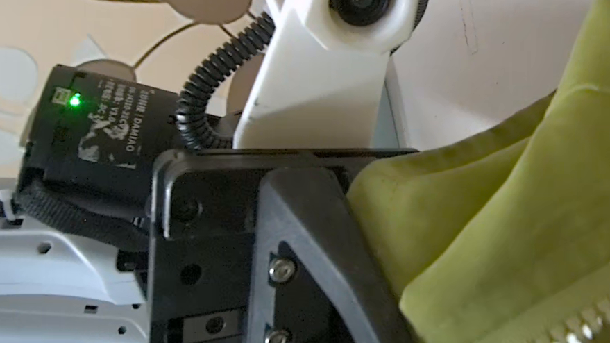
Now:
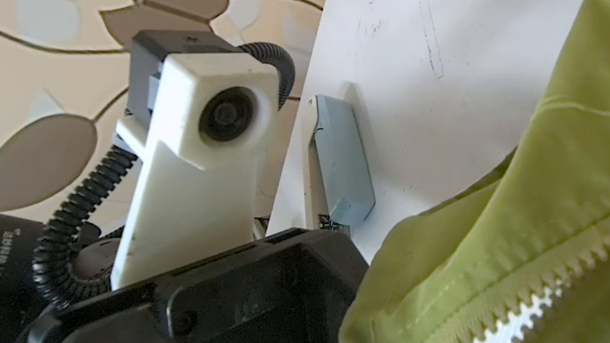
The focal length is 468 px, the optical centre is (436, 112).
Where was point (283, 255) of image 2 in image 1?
moved
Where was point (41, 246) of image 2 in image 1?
moved
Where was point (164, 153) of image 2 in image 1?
moved
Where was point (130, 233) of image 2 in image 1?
moved
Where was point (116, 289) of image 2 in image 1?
moved
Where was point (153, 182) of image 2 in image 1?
moved
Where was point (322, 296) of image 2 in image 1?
moved
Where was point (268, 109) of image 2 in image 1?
moved
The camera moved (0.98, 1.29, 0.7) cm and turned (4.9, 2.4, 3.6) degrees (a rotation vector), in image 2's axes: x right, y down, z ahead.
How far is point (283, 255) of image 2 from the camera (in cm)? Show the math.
Same point in image 1: it moved, so can't triangulate
Depth ~ 18.2 cm
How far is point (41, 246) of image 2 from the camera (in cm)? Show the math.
Same point in image 1: it moved, so can't triangulate
Depth ~ 16.4 cm
